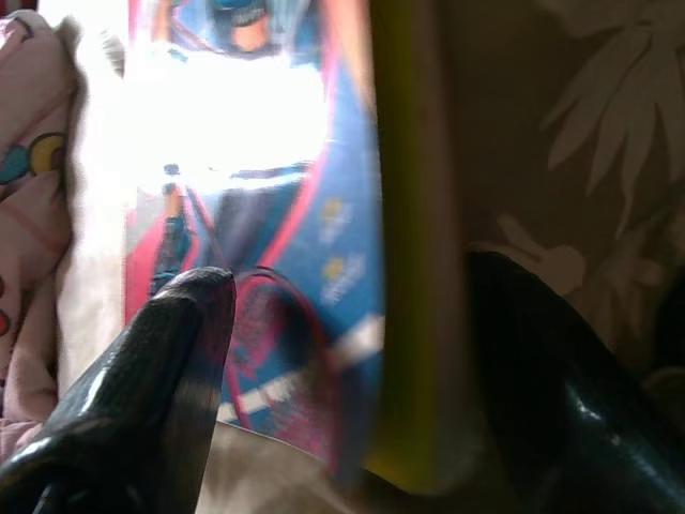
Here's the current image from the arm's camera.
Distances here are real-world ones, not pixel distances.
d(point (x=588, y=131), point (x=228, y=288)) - 3.5 inches
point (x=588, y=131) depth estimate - 3.7 inches
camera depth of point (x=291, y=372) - 3.9 inches
